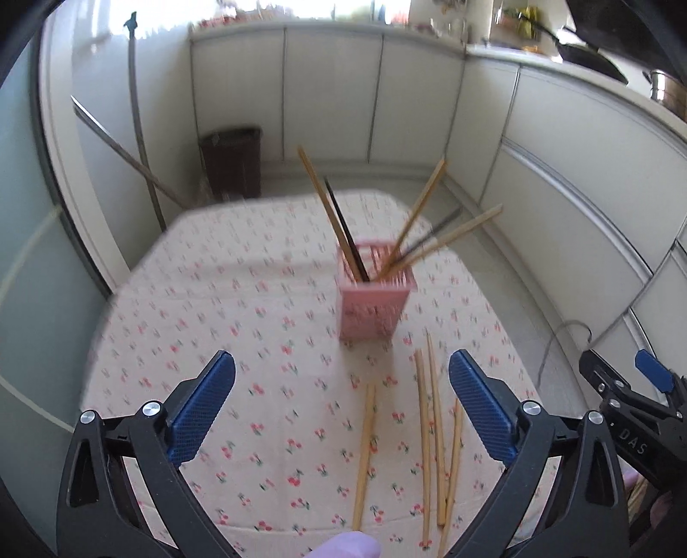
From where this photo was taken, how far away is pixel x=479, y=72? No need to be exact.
753 millimeters.

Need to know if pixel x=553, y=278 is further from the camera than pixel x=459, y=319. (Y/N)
Y.

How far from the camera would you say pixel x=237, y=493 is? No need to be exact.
182 millimeters.

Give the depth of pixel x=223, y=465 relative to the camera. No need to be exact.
200 millimeters.

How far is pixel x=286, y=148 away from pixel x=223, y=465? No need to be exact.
1196 millimeters.

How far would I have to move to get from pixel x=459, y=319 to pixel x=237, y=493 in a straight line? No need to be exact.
359 millimeters.

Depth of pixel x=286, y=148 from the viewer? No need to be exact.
1087 millimeters.

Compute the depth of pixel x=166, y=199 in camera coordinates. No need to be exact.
741 millimeters.

